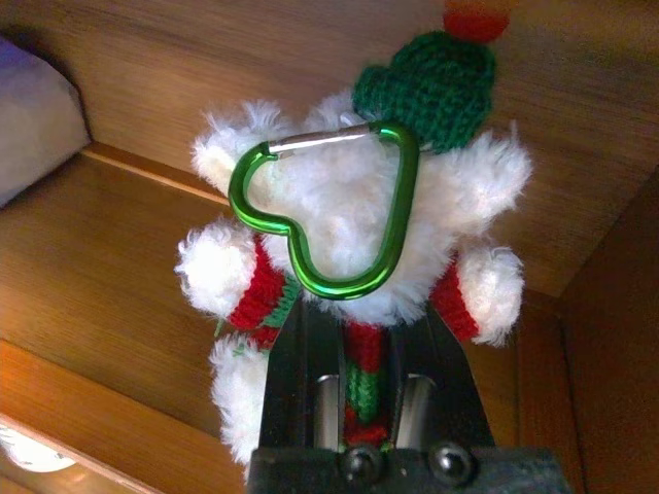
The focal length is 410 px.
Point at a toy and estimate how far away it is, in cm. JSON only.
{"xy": [335, 187], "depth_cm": 8.0}
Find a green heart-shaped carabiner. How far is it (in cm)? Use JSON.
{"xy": [346, 288], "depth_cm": 7.6}
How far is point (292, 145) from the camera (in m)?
0.084
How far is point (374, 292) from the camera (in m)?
0.078
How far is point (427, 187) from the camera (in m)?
0.081
